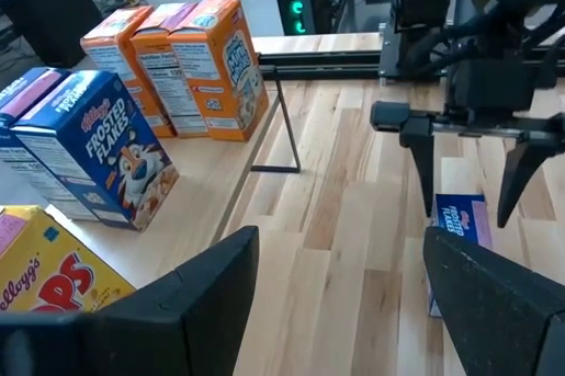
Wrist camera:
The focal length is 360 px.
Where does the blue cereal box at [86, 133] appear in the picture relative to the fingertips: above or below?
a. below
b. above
b

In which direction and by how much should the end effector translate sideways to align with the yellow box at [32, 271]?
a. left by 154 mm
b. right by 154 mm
a

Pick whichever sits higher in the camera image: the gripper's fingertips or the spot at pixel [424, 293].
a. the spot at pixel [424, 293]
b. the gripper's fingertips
b

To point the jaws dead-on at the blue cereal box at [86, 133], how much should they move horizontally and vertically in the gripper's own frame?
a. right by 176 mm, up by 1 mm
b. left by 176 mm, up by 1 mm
b

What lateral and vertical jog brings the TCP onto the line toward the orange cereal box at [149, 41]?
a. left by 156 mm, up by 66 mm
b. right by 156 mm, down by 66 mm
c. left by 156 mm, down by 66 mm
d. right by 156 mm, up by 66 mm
a

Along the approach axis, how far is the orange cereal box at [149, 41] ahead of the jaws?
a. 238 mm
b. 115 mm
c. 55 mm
a

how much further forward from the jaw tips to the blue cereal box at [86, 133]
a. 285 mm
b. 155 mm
b

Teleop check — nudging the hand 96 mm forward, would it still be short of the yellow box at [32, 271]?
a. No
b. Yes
a

